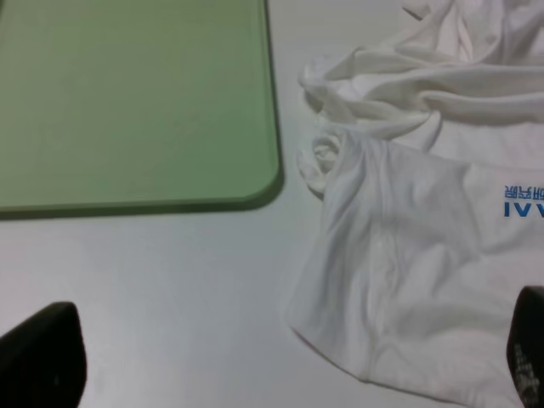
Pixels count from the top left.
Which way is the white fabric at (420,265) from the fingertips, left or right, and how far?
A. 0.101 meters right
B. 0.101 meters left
A
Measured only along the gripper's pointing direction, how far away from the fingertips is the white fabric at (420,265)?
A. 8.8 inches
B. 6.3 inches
A
